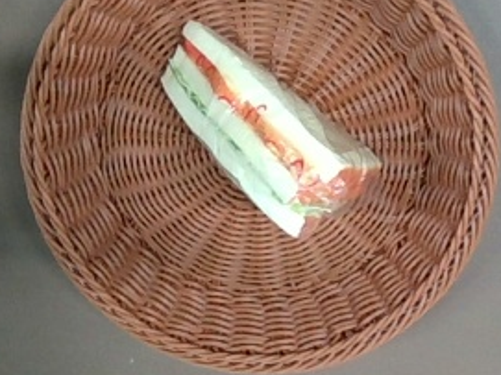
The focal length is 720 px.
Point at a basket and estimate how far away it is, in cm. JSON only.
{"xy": [122, 257], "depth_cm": 49.5}
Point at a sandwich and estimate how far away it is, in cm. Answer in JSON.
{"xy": [263, 126], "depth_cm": 38.8}
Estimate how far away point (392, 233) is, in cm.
49.4
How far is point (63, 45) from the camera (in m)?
0.424
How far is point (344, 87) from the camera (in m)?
0.462
